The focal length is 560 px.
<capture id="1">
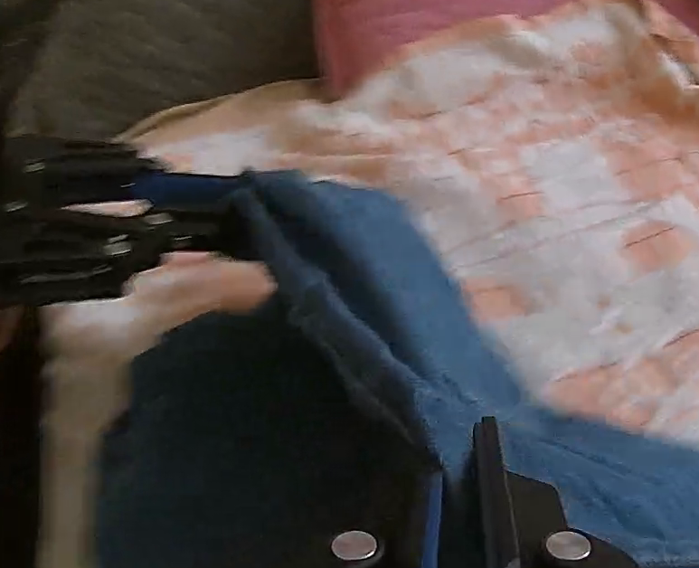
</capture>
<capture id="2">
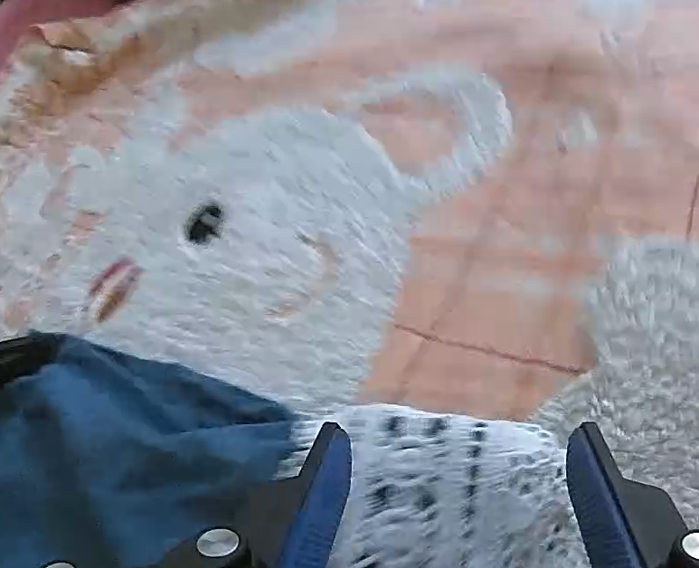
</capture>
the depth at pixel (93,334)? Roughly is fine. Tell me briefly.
From the lens, pixel (93,334) is about 277 millimeters away.
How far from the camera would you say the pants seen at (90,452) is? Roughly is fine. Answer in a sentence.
The pants seen at (90,452) are at a depth of 204 millimeters.
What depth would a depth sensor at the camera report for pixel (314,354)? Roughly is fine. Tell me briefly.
The photo places pixel (314,354) at a depth of 203 millimeters.
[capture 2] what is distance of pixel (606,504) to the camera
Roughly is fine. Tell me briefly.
The distance from the camera to pixel (606,504) is 84 millimeters.
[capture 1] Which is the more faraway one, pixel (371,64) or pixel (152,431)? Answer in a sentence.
Comparing how far pixel (371,64) and pixel (152,431) are from the camera, the farther is pixel (371,64).
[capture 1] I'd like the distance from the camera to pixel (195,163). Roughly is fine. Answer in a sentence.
The distance between the camera and pixel (195,163) comes out to 480 millimeters.
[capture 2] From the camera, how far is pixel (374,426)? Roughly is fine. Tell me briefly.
The photo places pixel (374,426) at a depth of 137 millimeters.
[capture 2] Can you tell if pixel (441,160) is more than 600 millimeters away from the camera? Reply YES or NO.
NO
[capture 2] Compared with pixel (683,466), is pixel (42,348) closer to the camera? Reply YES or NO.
NO
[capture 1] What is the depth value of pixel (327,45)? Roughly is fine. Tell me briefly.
Pixel (327,45) is at a depth of 570 millimeters.
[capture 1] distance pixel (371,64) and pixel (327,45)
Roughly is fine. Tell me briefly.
The distance from pixel (371,64) to pixel (327,45) is 93 millimeters.
